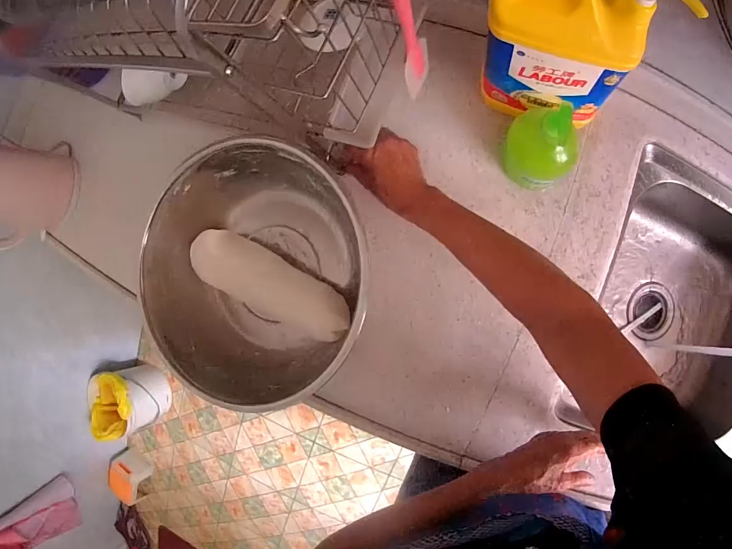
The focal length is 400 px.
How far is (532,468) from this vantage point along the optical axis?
0.325 meters

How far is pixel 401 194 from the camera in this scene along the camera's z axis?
407 mm

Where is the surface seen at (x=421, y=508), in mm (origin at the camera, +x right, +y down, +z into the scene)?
(52, 233, 343)

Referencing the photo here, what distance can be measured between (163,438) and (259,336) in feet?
4.827

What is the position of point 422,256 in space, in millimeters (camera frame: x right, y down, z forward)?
(69, -22, 479)

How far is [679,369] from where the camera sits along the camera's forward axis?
1.865 ft

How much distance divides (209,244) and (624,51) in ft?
1.701

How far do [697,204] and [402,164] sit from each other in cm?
58.6

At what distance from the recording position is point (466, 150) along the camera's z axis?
18.30 inches

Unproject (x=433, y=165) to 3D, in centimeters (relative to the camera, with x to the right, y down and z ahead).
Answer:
(8.2, -13.5, 47.3)

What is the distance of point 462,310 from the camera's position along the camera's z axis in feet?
1.543

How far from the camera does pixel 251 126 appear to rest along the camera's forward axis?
48.0 cm

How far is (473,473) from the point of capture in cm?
34.4

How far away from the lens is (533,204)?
447 millimetres

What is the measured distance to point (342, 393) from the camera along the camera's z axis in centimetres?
49.5
